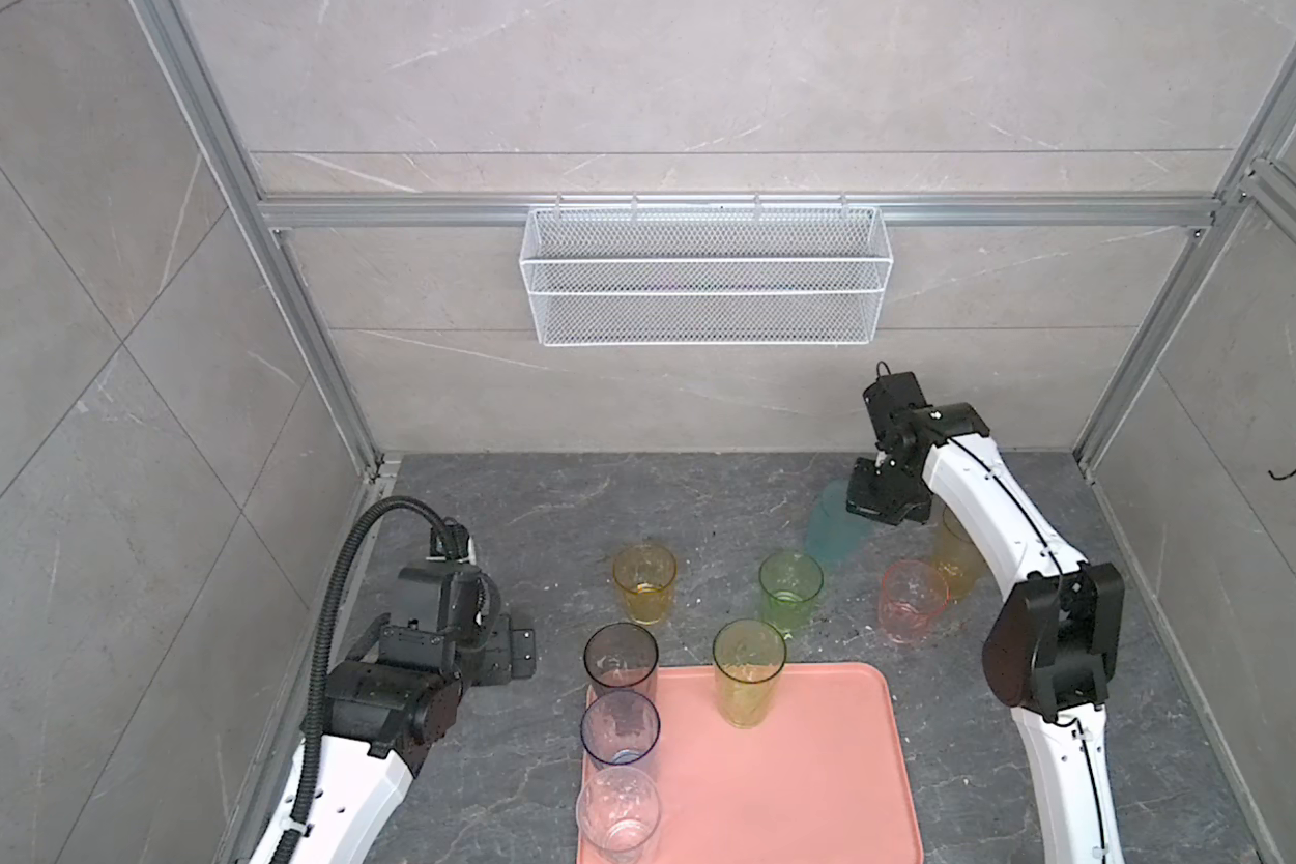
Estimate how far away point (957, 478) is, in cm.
71.9
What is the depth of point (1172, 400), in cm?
107.5
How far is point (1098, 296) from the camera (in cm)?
106.0
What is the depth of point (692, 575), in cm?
108.5
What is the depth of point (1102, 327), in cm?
110.1
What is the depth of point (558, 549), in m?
1.11
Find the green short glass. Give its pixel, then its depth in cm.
(787, 591), 104.7 cm
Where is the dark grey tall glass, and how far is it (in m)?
(613, 651), 0.843 m
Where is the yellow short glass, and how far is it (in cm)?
(648, 595), 97.2 cm
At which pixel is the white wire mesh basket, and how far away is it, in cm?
(738, 286), 96.5 cm
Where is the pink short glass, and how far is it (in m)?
(908, 602), 1.041 m
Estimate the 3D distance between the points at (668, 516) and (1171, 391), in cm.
75.1
